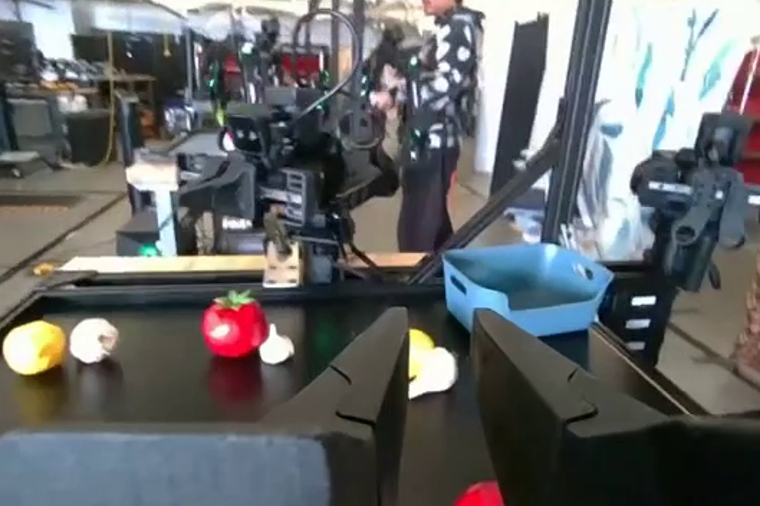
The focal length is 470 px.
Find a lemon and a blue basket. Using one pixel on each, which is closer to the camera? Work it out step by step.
Lemon: pixel (36, 339), depth ~ 45.7 cm
Blue basket: pixel (535, 282), depth ~ 69.5 cm
Compare the depths: 45.7 < 69.5
Closer: lemon
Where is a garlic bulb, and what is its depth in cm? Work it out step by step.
Pixel: (94, 334)
Opposite edges: (77, 325), (107, 355)
Size in pixels = sqrt((107 - 77)**2 + (355 - 325)**2) = 42 px
Real size ~ 4.4 cm
Depth = focal length * real size / size in pixels = 470 * 4.4 / 42 = 49.2 cm
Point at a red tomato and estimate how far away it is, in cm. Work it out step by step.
Pixel: (234, 325)
Opposite edges: (219, 297), (247, 354)
Size in pixels = sqrt((247 - 219)**2 + (354 - 297)**2) = 64 px
Real size ~ 6.9 cm
Depth = focal length * real size / size in pixels = 470 * 6.9 / 64 = 50.7 cm
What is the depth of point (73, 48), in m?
4.291
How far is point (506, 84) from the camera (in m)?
3.915
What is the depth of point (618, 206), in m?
2.802
